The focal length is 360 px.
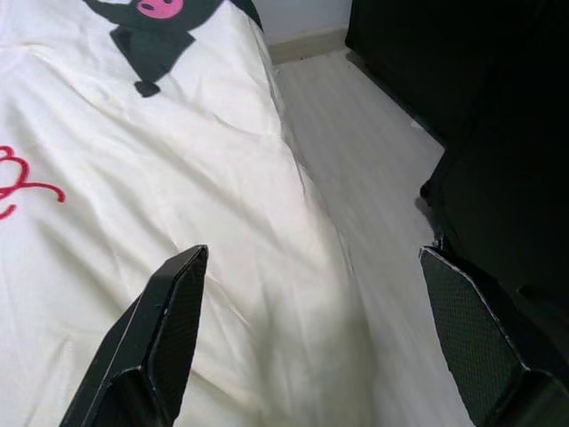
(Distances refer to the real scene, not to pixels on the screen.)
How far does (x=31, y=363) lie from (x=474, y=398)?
160mm

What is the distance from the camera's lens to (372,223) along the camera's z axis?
79.7cm

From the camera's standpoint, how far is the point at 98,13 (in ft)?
1.01

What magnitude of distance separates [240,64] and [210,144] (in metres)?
0.08

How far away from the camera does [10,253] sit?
170 millimetres

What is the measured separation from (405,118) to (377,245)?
40.0 cm

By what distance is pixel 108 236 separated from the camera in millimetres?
187

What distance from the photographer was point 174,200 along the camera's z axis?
8.04 inches

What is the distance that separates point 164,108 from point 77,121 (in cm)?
5.5

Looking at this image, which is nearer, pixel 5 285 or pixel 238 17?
pixel 5 285

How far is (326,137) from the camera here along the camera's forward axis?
0.93 m

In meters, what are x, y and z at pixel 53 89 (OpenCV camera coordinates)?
(-0.163, -0.084, 0.250)

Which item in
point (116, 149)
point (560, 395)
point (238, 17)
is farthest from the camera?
point (238, 17)

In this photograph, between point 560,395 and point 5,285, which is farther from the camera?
point 5,285

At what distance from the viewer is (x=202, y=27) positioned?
29.7 centimetres

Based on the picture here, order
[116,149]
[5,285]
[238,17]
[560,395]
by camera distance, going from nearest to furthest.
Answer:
[560,395] < [5,285] < [116,149] < [238,17]

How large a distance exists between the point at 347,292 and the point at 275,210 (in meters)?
0.06

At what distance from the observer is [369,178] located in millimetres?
862

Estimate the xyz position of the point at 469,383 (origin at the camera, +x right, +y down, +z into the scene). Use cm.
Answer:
(4.2, 4.0, 8.0)

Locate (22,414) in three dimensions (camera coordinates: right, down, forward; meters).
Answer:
(-0.098, 0.077, 0.133)

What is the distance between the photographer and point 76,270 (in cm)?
17.1

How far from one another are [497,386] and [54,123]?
0.870ft
